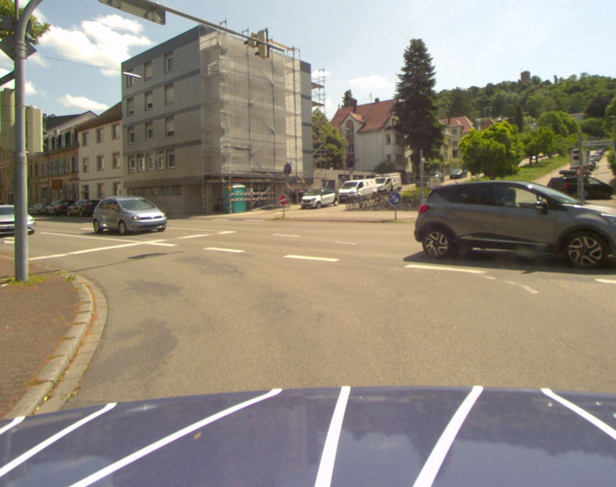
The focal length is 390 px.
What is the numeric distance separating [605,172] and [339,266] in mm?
50885

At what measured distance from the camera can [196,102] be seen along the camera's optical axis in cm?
3048

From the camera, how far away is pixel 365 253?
979 centimetres

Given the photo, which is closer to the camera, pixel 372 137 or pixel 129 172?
pixel 129 172

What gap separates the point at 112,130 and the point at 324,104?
22.2m

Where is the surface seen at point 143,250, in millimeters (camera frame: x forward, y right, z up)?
(12619, -4934, -140)

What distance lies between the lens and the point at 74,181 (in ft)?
163

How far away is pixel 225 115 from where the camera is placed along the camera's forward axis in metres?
28.5

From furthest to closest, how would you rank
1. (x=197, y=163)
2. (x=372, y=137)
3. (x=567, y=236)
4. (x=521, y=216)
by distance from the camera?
1. (x=372, y=137)
2. (x=197, y=163)
3. (x=521, y=216)
4. (x=567, y=236)

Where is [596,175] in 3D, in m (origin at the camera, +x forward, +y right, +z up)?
(42.17, 33.96, 7.84)

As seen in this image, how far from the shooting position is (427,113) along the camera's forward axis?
5424 centimetres

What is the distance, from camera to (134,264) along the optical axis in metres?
10.2

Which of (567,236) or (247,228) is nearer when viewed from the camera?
(567,236)

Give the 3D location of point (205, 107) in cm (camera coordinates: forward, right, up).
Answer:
(2946, -771, 1040)

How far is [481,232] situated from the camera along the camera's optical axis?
23.4ft

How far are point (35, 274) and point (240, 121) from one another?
2266 cm

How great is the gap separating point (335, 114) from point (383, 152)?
44.1 ft

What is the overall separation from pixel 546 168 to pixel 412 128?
21064mm

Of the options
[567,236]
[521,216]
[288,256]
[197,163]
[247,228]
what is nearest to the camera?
[567,236]

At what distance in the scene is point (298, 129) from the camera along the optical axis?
3431 centimetres

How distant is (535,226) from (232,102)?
2652 cm

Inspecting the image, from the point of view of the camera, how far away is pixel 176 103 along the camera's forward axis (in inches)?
1274

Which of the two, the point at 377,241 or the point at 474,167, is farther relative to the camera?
the point at 474,167
